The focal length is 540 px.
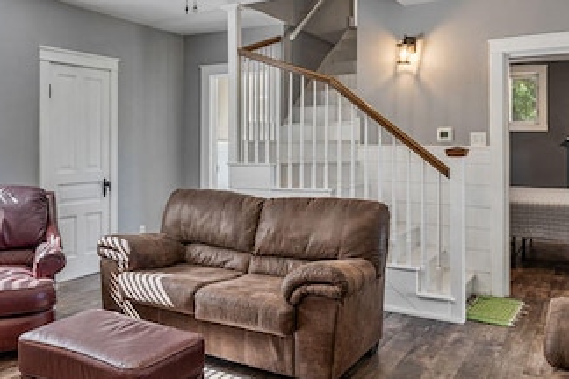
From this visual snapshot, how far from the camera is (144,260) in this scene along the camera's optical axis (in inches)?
138

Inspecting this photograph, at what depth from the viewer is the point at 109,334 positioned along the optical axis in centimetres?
245

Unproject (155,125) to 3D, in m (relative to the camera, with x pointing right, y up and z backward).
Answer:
(-1.47, 0.73, -5.97)

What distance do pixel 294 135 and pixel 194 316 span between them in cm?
206

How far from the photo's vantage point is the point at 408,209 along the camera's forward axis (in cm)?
432

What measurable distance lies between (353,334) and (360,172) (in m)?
1.99

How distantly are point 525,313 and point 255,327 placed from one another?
2.48 metres

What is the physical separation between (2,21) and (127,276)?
8.05 feet

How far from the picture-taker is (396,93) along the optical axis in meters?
5.41

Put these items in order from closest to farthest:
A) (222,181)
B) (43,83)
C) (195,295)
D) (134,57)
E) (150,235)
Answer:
1. (195,295)
2. (150,235)
3. (43,83)
4. (134,57)
5. (222,181)

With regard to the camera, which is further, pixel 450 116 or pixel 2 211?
pixel 450 116

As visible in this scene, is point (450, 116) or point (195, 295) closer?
point (195, 295)

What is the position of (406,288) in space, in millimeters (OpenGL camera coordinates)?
(885, -725, -4341)

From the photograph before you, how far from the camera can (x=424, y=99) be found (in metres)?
5.27

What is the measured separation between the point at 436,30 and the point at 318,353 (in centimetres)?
343

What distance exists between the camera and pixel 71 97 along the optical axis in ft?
15.9

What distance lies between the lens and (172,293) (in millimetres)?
3192

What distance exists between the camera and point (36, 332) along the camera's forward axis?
2.45 m

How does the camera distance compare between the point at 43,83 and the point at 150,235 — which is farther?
the point at 43,83

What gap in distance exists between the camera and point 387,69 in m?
5.36

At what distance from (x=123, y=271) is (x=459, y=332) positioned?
2.30 m

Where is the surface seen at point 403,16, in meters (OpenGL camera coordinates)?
(1.12, 1.67, -5.29)

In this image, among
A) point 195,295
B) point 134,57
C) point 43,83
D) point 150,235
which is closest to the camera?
point 195,295
